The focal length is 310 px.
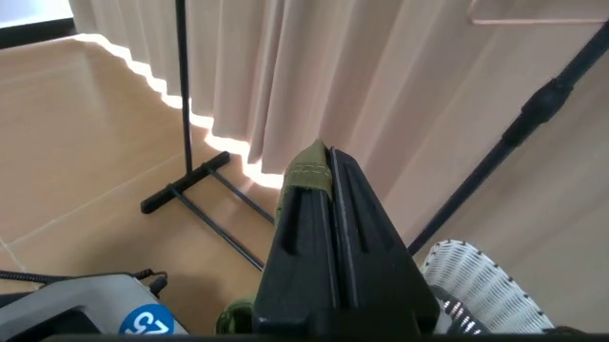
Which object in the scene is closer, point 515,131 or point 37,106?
point 515,131

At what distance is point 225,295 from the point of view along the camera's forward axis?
0.878 m

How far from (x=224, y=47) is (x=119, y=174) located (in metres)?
0.569

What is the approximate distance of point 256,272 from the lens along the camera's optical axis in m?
0.936

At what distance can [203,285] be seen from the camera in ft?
2.910

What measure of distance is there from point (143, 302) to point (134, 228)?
362 mm

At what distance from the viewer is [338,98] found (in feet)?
2.710

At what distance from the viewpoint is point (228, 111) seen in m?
1.111

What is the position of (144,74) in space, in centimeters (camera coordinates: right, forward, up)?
(-70.9, 137.0, 44.0)

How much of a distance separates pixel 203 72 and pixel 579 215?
1149 millimetres

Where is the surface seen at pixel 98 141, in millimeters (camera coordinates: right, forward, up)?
(-759, 1138, 119)

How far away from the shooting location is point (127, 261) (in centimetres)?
89.3

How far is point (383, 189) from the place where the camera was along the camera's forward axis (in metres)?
0.949

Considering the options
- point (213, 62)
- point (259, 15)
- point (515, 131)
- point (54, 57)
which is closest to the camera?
point (515, 131)

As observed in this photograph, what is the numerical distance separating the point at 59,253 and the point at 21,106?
696mm

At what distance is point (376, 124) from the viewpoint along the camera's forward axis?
838 mm

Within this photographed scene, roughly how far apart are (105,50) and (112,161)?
2.326 ft

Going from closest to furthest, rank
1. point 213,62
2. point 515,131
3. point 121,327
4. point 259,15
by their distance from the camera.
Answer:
point 515,131 → point 121,327 → point 259,15 → point 213,62

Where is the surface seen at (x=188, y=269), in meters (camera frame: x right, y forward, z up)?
(-0.337, 0.910, -0.285)

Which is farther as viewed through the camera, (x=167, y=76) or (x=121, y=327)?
(x=167, y=76)

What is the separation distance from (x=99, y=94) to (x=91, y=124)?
0.183 m

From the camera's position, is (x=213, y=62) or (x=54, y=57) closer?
(x=213, y=62)

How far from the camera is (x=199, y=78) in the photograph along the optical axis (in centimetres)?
111.6
